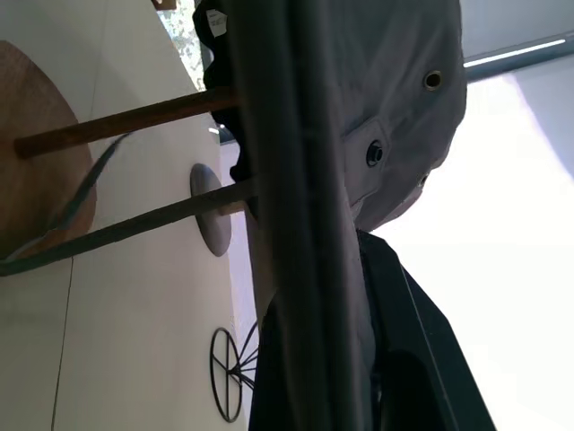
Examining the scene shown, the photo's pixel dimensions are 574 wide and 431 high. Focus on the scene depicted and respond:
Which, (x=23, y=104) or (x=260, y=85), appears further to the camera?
(x=23, y=104)

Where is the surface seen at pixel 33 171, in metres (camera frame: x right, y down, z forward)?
(-0.137, -0.024, 0.193)

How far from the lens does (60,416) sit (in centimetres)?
19.2

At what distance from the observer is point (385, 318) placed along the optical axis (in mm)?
62

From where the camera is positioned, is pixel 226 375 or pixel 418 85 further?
pixel 226 375

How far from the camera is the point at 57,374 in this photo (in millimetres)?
196

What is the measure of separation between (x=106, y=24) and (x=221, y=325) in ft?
1.270

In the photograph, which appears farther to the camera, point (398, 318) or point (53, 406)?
point (53, 406)

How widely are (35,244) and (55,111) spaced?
88 millimetres

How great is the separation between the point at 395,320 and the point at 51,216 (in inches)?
8.27

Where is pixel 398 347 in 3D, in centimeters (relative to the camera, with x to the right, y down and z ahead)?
(1.9, 2.2, 5.9)

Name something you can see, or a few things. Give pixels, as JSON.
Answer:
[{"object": "brim", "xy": [295, 180]}]

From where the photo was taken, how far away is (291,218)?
0.174 feet

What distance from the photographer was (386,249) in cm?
7.7

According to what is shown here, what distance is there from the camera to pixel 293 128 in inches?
1.99

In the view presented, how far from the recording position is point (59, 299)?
207 mm

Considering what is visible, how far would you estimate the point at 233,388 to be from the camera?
470 mm

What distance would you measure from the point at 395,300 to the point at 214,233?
47.0 cm
